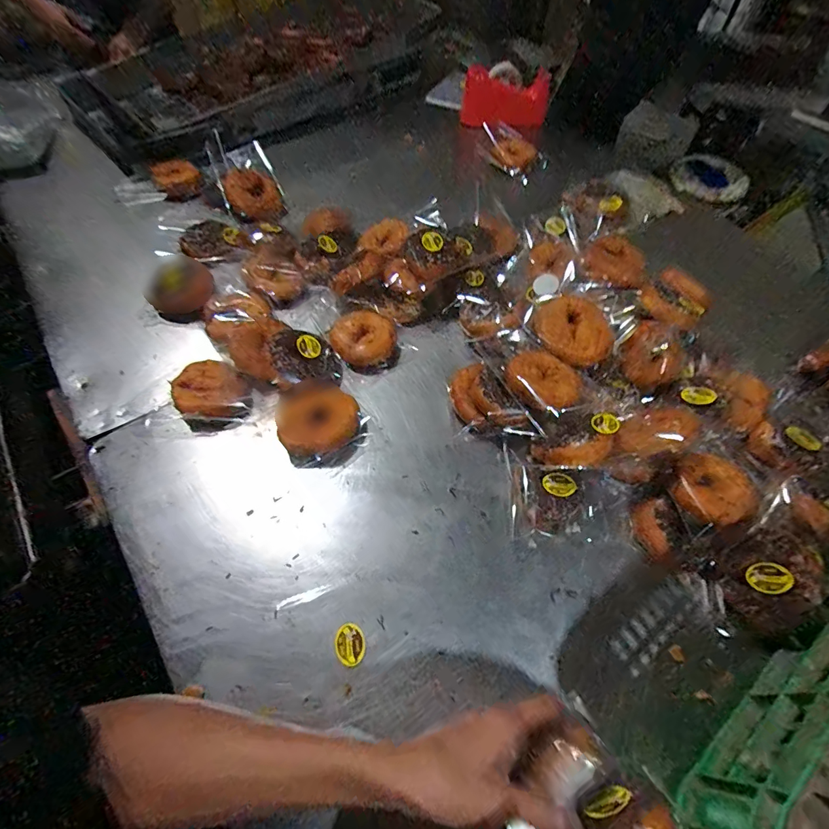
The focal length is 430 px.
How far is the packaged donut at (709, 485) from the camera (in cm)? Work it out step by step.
Edges: (670, 490), (757, 490)
Actual span ≈ 10.2 cm
Apparent span = 757 - 670 = 87 px
Depth = focal length * actual span / apparent span = 430 * 10.2 / 87 = 50.4 cm
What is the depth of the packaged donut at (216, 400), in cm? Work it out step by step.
Edges: (170, 395), (251, 395)
Actual span ≈ 11.3 cm
Apparent span = 251 - 170 = 81 px
Depth = focal length * actual span / apparent span = 430 * 11.3 / 81 = 60.0 cm
